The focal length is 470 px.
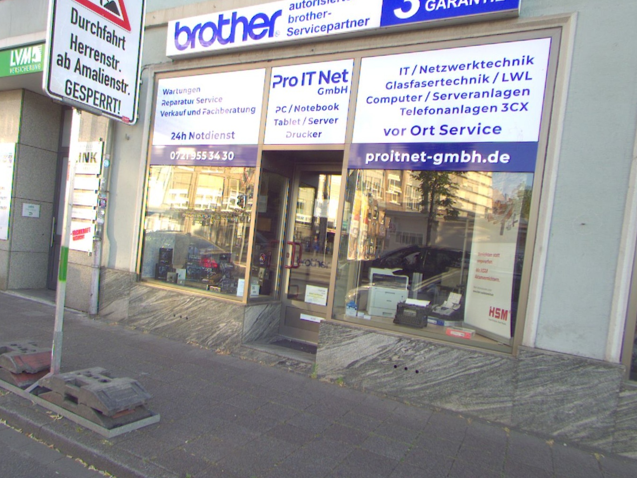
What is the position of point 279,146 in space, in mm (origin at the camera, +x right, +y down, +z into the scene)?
(-440, -995, 5271)

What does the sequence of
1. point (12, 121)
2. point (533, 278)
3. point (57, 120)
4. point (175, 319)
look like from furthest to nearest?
point (57, 120) > point (12, 121) > point (175, 319) > point (533, 278)

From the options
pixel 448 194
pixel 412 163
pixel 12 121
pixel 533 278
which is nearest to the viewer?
pixel 533 278

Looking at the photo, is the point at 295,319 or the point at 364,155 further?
the point at 295,319

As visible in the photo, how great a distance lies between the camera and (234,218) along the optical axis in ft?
27.3

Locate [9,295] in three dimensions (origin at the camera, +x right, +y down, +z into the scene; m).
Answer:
(-5.00, 0.87, 7.08)

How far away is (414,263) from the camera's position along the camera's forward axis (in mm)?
13655

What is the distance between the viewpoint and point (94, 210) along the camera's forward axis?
638cm

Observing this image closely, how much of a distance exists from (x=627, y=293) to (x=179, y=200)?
5376 millimetres

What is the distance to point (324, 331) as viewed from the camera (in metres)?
4.83

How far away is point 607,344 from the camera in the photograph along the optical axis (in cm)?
395

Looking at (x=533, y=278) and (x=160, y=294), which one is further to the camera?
(x=160, y=294)

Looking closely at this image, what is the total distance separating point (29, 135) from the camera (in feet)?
24.6

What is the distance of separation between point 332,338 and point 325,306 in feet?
3.58

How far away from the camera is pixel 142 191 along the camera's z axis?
20.2 ft

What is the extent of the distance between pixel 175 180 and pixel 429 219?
11759 mm

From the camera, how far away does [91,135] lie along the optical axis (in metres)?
6.52

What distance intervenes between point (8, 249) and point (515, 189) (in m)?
7.49

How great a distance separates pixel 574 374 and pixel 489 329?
917 millimetres

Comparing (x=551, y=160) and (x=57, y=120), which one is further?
(x=57, y=120)

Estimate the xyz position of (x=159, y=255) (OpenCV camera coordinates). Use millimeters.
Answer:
(-2258, 228, 6465)

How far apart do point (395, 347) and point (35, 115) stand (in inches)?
274

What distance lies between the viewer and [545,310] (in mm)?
4140
